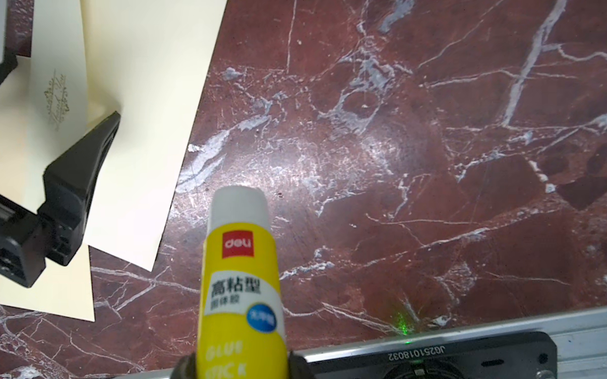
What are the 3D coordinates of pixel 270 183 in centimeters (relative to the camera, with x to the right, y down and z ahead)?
(-2.5, -0.4, 24.3)

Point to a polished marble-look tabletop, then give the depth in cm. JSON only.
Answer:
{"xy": [499, 89], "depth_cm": 22.5}

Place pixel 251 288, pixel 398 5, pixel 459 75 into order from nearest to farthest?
pixel 251 288 → pixel 398 5 → pixel 459 75

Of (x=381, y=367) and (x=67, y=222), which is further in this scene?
(x=381, y=367)

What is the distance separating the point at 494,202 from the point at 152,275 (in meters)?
0.261

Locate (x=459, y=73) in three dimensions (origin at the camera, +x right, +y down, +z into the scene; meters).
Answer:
(0.088, -0.064, 0.219)

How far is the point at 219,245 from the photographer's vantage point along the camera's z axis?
0.107 meters

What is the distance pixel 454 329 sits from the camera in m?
0.313

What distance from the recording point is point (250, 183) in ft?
0.792

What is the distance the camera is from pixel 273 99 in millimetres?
217

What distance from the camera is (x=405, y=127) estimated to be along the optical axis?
232mm

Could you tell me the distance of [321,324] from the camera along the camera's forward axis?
30.7cm

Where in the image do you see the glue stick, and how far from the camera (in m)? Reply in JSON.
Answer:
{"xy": [242, 278], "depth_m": 0.098}

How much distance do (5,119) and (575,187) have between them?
0.387 m

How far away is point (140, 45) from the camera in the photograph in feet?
0.638

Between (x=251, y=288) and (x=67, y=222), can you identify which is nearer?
(x=251, y=288)

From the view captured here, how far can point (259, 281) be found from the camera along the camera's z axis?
100 millimetres

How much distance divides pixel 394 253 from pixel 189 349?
20.3 cm

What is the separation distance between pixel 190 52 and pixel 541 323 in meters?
0.327
